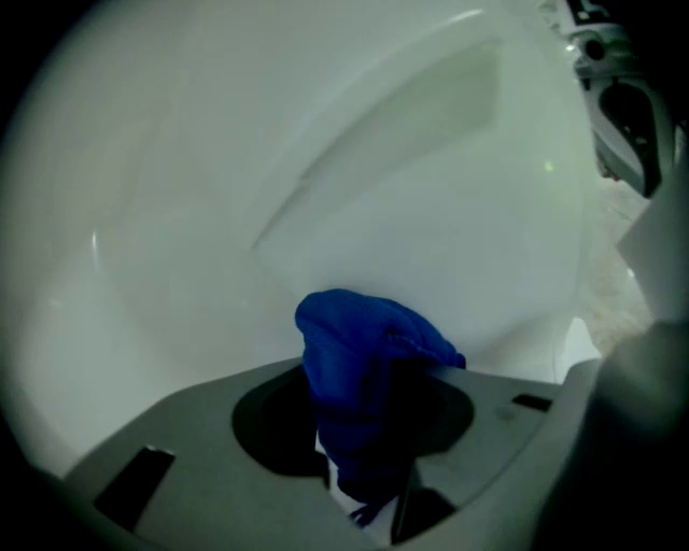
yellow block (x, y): Not visible
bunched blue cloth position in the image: <365, 359>
